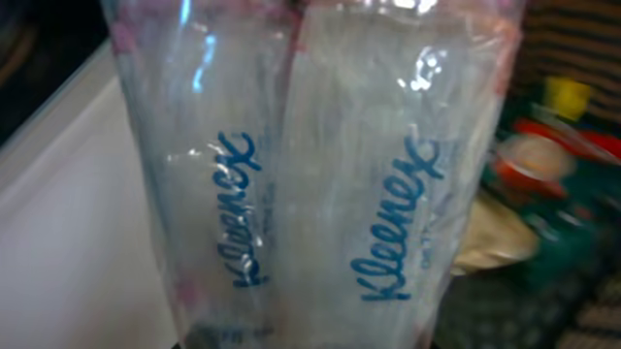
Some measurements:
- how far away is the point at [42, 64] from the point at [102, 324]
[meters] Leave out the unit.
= 0.32
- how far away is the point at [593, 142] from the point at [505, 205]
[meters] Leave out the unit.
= 0.12
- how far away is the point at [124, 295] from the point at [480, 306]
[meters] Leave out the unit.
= 0.45
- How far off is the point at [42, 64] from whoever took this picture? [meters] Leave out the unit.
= 0.30
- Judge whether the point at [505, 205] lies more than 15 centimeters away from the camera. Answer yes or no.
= Yes
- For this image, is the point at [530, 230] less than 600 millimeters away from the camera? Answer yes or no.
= Yes
